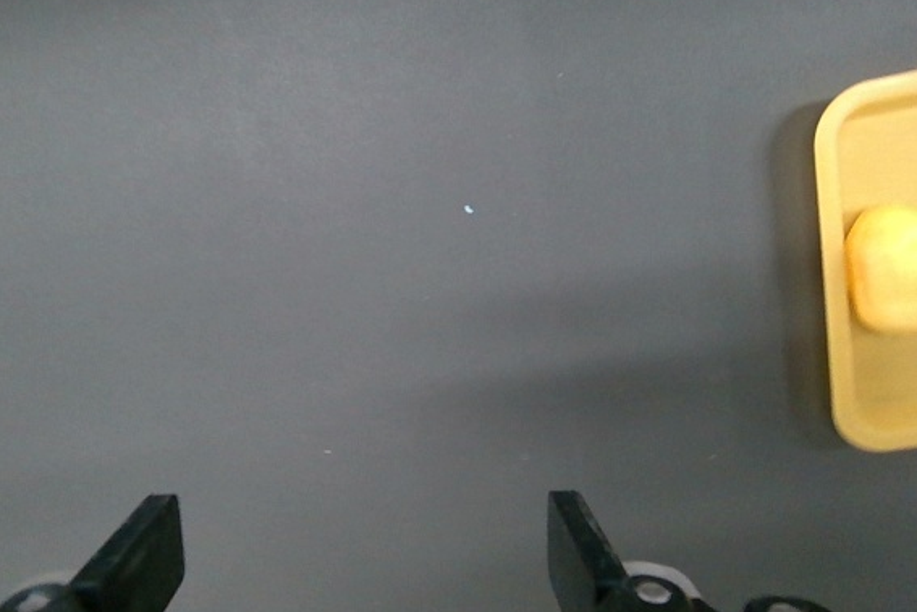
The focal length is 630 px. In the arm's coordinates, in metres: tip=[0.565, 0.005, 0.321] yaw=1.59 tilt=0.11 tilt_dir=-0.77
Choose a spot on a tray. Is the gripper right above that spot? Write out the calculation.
Tray: pixel (840, 389)
Where the gripper would land: (424, 308)
Offset right in the image: about 0.300 m
Offset up in the image: about -0.055 m
Image right, in the arm's axes = (cos(yaw), sin(yaw)) = (cos(1.59), sin(1.59)) = (-0.019, 1.000)
Image up, in the arm's axes = (-sin(yaw), cos(yaw)) = (-1.000, -0.019)
Move = offset right * image right + offset up * image up = 0.300 * (-0.019, 1.000) + (-0.055) * (-1.000, -0.019) = (0.049, 0.301) m
New position = tip + move = (0.565, 0.005) + (0.049, 0.301) = (0.614, 0.306) m
Length of the move = sqrt(0.049^2 + 0.301^2) = 0.305 m
Lined up (within 0.02 m)? 0.305 >= 0.02, so no
